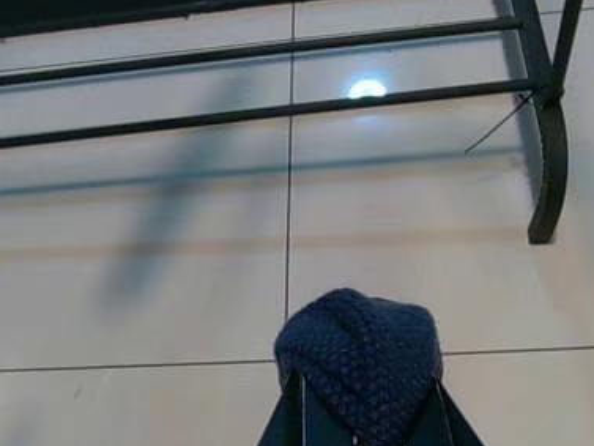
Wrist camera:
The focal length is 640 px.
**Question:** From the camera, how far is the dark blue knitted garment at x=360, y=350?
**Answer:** 8.6 cm from the camera.

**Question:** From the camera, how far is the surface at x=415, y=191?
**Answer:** 88.5 cm from the camera.

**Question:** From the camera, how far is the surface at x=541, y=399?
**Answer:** 71.6 cm from the camera.

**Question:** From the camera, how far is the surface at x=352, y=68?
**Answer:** 102.1 cm from the camera.

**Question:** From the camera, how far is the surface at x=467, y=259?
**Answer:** 82.2 cm from the camera.

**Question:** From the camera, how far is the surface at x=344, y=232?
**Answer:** 86.7 cm from the camera.

